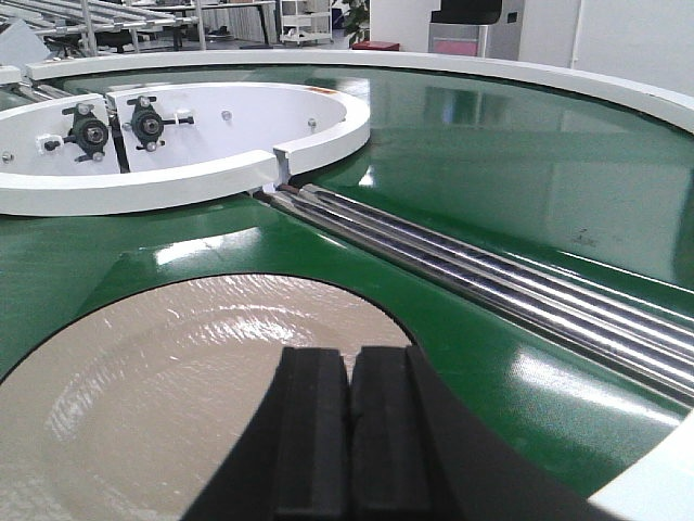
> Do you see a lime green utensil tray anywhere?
nope
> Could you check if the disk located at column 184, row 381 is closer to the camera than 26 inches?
yep
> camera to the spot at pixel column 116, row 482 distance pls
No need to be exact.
10 inches
